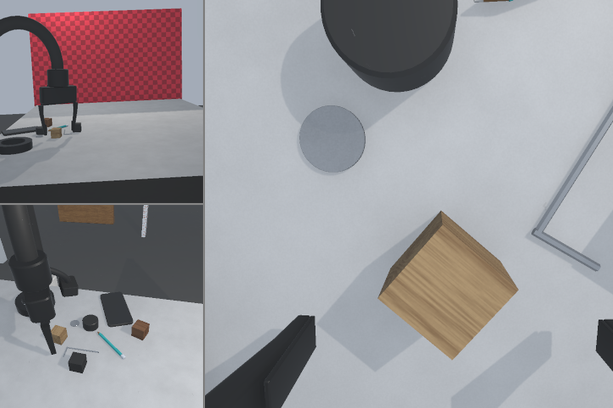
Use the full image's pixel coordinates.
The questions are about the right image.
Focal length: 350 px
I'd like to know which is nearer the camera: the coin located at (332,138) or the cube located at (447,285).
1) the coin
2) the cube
2
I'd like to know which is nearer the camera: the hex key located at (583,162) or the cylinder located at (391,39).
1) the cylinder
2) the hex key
1
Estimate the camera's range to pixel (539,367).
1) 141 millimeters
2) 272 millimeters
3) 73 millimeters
1
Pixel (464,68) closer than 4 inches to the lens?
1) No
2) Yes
1
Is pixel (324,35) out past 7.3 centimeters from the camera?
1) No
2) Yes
2
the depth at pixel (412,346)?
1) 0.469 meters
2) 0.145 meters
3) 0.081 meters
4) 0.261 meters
2
